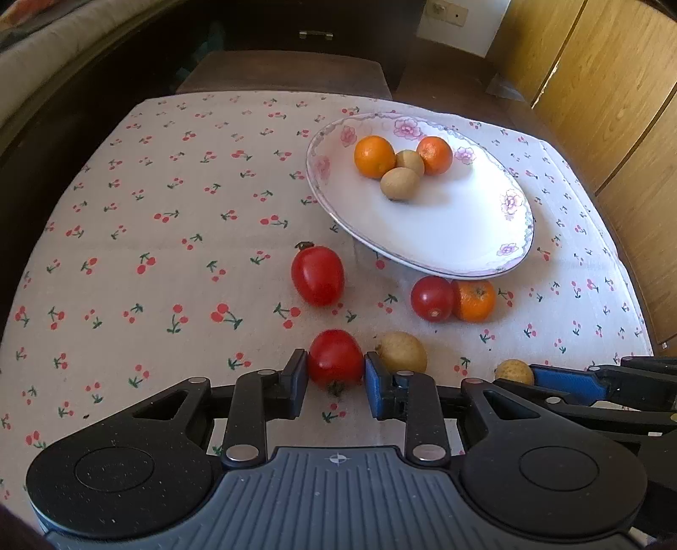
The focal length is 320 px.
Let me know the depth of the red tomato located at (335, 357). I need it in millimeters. ~143 mm
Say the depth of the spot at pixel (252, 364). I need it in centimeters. ~16.6 cm
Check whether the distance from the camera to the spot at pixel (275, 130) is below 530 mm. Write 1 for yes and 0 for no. 1
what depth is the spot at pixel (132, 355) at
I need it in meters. ~0.152 m
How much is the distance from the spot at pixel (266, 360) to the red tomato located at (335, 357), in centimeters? ~4.7 cm
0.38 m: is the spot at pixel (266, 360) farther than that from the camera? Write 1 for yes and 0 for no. 0
